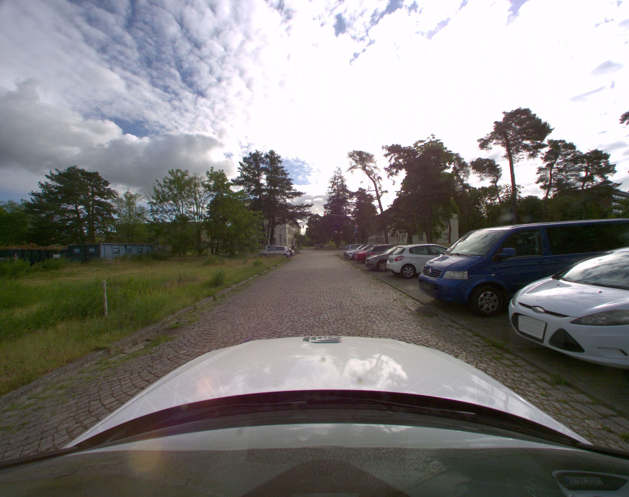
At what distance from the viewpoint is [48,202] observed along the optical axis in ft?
145

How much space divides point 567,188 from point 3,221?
117575mm

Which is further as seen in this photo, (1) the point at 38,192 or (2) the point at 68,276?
(1) the point at 38,192

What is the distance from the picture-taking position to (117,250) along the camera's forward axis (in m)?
21.2

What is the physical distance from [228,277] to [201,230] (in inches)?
686

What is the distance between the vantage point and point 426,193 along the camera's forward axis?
27227 mm

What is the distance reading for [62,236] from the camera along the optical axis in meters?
50.1

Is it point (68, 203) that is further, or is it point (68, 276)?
point (68, 203)

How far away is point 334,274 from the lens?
39.8 ft

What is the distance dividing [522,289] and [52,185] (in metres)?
68.9

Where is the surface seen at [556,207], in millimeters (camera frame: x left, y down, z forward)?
(-49076, -8121, 48619)

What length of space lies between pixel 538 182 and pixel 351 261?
184ft

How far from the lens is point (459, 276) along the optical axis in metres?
5.10

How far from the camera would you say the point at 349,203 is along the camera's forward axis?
73752mm

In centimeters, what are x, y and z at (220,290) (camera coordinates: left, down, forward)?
(343, 149, 823)

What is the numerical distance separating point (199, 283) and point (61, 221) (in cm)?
6158

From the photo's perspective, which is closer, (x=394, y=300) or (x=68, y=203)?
(x=394, y=300)

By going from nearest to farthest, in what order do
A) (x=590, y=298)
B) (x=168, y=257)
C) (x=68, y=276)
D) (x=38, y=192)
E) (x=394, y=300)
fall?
(x=590, y=298) → (x=394, y=300) → (x=68, y=276) → (x=168, y=257) → (x=38, y=192)

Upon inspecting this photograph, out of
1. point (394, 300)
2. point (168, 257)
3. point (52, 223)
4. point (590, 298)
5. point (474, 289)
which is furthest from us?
point (52, 223)

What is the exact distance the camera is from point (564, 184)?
46083 mm

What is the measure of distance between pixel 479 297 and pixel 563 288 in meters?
1.33

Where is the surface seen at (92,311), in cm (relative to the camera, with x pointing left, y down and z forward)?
(482, 136, 501)

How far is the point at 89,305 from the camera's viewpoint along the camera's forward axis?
4.99 metres
